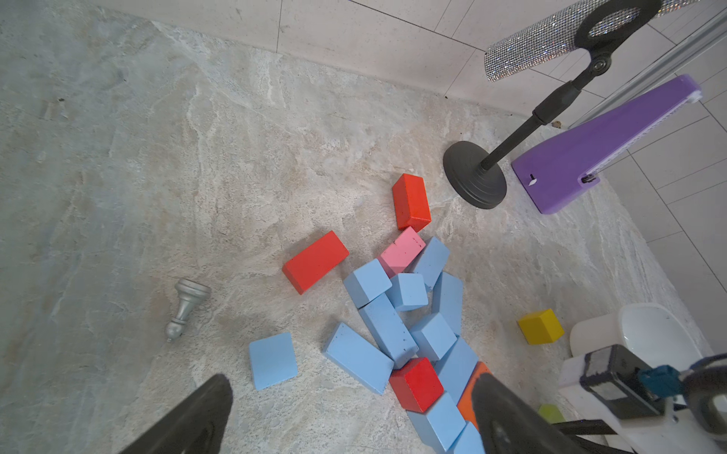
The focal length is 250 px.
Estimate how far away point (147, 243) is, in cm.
20.0
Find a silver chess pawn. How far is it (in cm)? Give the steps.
Location: (184, 310)
Edges: (183, 332), (194, 282)
Size in the image = sqrt((194 - 183)^2 + (332 - 282)^2) = 51 px
True size ≈ 3.5 cm
Distance from the camera = focal length * true size / size in the image = 250 * 3.5 / 51 = 17.2 cm
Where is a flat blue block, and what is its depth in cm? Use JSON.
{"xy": [274, 359], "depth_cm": 17.6}
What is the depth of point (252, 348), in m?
0.17
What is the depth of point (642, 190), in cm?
55.8
